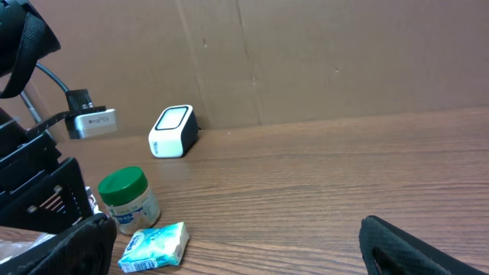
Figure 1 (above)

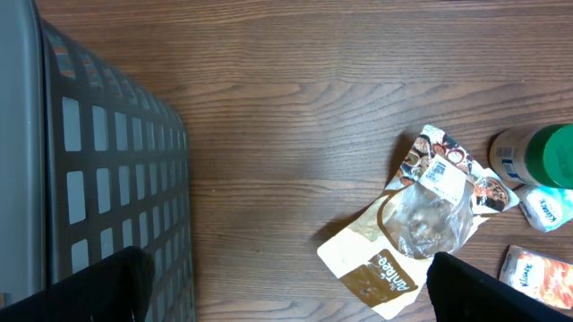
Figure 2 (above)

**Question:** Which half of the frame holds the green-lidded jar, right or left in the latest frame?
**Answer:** right

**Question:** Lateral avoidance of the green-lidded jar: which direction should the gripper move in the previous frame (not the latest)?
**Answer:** right

